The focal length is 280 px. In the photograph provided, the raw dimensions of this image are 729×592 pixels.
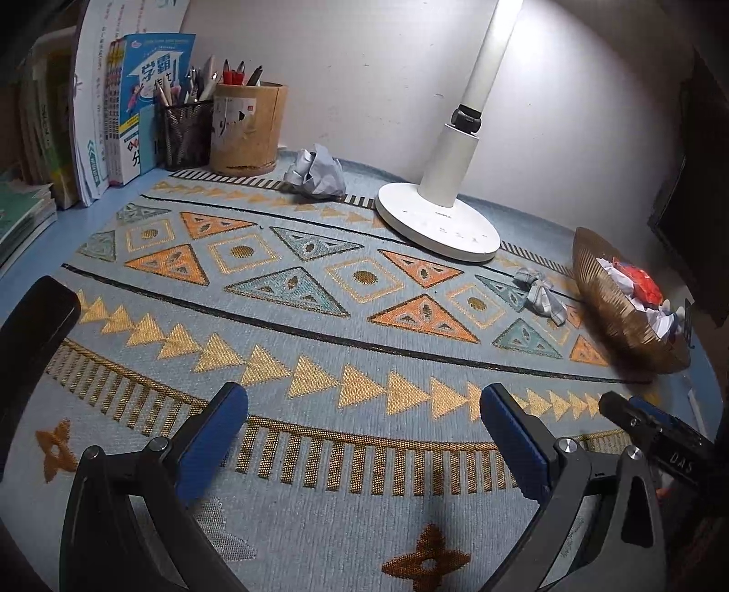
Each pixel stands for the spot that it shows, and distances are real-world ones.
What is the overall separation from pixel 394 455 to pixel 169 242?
0.227m

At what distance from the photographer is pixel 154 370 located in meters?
0.118

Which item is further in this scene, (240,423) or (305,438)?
(305,438)

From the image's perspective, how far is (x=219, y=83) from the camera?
0.220 meters

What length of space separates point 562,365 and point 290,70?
46.5cm

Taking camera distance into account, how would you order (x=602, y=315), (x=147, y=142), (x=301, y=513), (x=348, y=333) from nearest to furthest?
(x=301, y=513)
(x=348, y=333)
(x=602, y=315)
(x=147, y=142)

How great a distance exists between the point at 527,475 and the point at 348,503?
0.078m

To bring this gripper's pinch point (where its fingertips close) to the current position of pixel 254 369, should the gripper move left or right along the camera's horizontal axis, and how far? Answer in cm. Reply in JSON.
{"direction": "left", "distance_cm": 5.7}

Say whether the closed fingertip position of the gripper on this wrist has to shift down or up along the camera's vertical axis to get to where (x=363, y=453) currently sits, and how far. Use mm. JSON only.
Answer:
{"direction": "down", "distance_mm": 37}

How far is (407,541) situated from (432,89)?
17.37 inches

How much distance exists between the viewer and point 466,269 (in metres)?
0.261

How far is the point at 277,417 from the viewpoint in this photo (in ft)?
0.408

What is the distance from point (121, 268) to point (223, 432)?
0.562 feet

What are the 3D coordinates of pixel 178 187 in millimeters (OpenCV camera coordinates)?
(-214, -136, 256)

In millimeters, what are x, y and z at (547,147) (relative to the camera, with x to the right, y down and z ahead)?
(281, -237, 305)

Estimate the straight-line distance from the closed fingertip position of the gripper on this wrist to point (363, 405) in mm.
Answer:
21

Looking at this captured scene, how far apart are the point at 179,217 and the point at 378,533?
0.935 ft

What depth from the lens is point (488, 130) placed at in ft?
1.011

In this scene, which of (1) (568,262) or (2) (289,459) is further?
(1) (568,262)

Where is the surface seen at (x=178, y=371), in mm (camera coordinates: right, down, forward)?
(-98, 36, 124)

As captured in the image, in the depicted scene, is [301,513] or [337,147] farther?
[337,147]

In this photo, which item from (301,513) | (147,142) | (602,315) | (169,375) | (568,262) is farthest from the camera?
(568,262)

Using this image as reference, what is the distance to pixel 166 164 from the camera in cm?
28.6

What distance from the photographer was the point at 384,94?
0.294m

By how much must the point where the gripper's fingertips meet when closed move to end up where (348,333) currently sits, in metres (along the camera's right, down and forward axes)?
(-0.008, -0.017, 0.042)

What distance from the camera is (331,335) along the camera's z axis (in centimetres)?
16.8

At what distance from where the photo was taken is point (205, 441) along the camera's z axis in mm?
72
